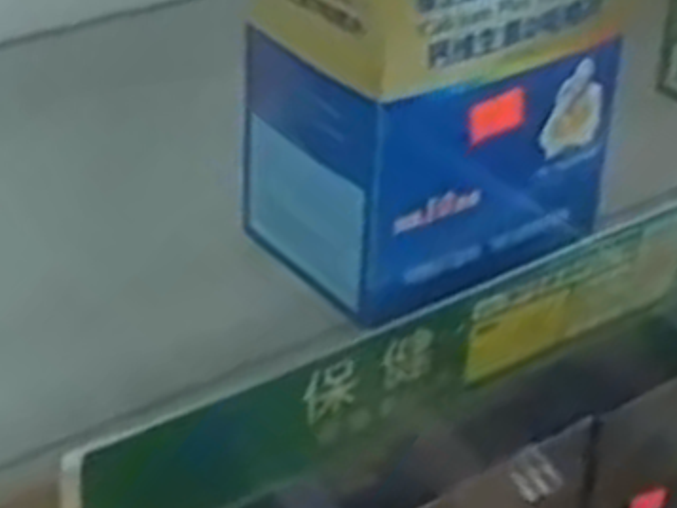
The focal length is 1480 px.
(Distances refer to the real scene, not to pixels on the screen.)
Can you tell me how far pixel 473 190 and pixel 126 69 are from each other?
0.253 meters

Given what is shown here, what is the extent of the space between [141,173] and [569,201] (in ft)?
0.876

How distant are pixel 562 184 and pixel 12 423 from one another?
1.304 ft

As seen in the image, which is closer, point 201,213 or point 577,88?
point 577,88

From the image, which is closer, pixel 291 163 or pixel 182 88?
pixel 291 163

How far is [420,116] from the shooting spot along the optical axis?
41.2 centimetres

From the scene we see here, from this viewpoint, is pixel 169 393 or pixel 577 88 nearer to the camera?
pixel 577 88

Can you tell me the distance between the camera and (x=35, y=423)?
0.766 metres

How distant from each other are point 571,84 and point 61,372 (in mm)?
385

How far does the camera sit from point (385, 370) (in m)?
0.425

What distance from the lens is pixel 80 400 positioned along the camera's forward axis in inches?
29.96

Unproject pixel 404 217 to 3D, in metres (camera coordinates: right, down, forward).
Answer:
(0.019, -0.011, 0.432)

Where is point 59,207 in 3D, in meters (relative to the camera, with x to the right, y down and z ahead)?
(-0.133, -0.022, 0.699)

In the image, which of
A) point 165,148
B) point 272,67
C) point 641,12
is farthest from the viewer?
point 165,148

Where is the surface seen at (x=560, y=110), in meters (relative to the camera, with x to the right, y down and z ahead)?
(0.068, -0.044, 0.454)

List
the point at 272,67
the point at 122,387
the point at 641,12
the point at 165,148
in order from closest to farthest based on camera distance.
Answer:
the point at 272,67 < the point at 641,12 < the point at 165,148 < the point at 122,387

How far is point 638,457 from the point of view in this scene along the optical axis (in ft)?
2.202

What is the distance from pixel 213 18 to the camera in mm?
624

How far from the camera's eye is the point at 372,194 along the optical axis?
0.427 metres

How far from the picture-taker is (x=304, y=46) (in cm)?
42.5

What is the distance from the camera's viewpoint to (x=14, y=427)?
76.8 centimetres

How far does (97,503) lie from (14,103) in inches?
12.91
